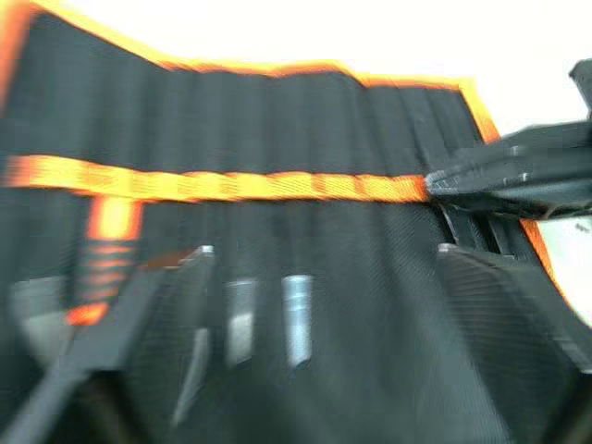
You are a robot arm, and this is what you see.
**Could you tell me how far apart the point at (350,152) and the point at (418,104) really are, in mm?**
56 millimetres

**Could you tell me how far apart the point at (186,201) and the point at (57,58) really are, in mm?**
85 millimetres

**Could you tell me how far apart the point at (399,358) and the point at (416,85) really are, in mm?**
143 millimetres

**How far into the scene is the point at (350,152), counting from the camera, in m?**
0.163 metres

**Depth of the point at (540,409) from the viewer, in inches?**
2.5 inches

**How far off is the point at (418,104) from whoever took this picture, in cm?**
19.0 centimetres

